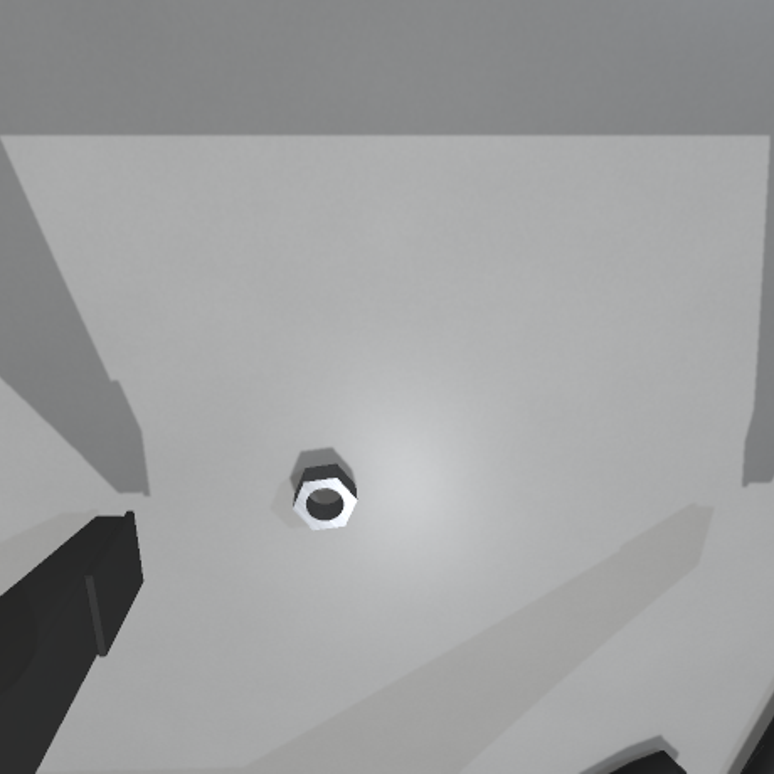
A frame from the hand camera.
tool tip to the nut along axis	1.0 cm.
the nut offset left or right of the gripper	Left 2.5 cm.
Wrist camera up/down from the tool axis toward the surface at (389, 747)	Down.
wrist image vertical delta from the tool axis to the surface at (685, 132)	Up 6.1 cm.
hand lateral shift for the surface at (389, 747)	Left 1.1 cm.
the surface at (685, 132) ahead of fingertips along the gripper's pointing direction	1.2 cm.
